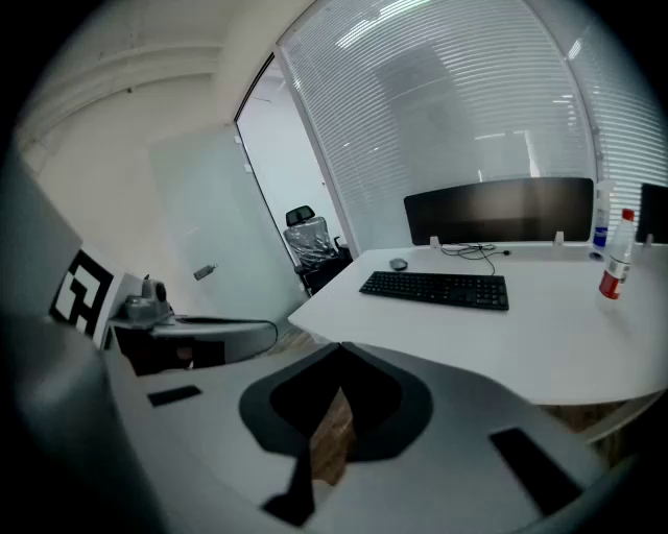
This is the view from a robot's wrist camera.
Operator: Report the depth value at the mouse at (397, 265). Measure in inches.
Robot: 24.0 inches from the camera.
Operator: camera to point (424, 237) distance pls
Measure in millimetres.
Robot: Estimated at 653 millimetres.
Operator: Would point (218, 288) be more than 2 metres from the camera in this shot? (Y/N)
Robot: N.
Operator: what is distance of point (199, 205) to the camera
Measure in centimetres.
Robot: The camera is 104.7 centimetres from point (199, 205).
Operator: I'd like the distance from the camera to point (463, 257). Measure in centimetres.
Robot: Maybe 49.4 centimetres.
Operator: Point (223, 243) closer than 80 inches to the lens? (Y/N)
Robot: Y.
